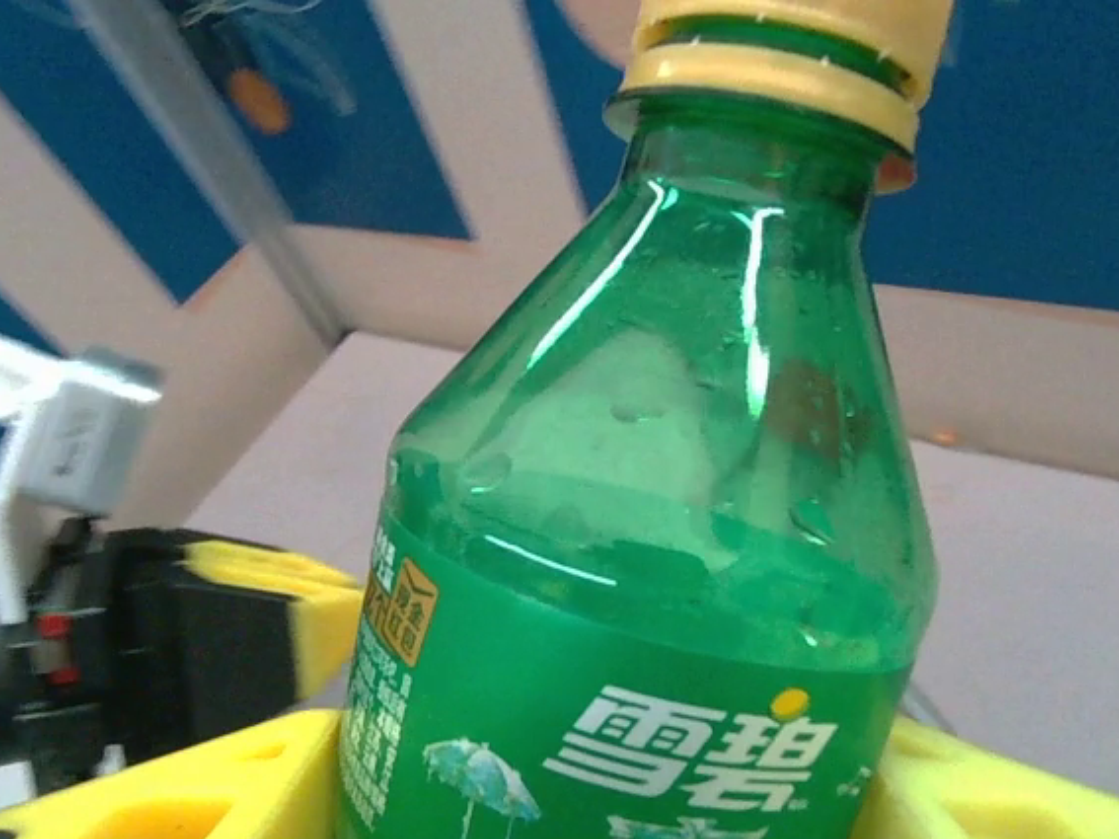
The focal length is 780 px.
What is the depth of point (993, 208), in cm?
44.2
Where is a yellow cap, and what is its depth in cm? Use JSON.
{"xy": [784, 62], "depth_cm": 7.3}
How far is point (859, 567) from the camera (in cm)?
6.9
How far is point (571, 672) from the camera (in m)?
0.06
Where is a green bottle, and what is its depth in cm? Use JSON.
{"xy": [679, 595], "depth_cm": 6.2}
